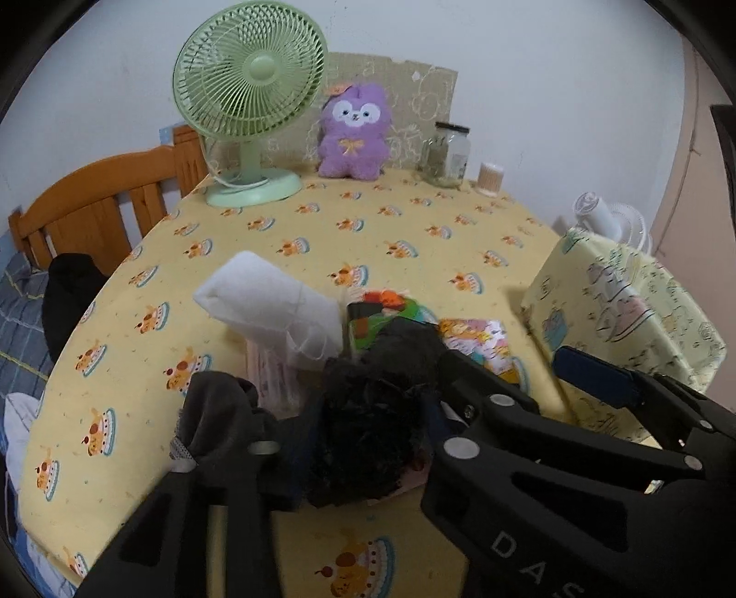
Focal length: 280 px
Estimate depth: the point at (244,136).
0.290 m
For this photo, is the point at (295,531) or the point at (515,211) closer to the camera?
the point at (295,531)
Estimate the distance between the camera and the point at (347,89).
0.421 m
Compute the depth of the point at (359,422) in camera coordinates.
0.104 m
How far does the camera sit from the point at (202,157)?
0.466 m
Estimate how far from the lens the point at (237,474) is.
0.060 m
